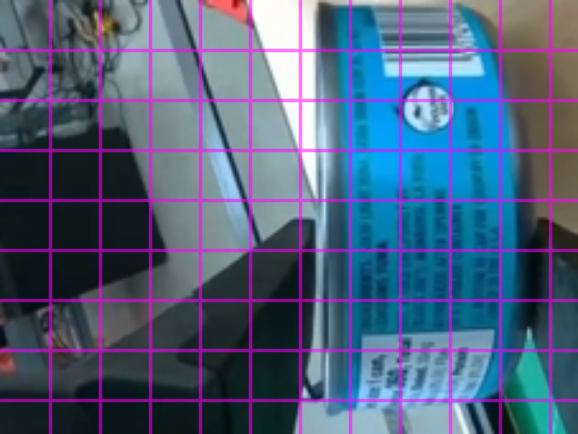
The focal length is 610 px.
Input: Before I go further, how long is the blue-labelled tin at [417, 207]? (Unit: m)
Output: 0.070 m
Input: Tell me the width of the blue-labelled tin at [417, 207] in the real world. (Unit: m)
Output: 0.034 m
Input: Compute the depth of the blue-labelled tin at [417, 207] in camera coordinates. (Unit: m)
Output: 0.093 m
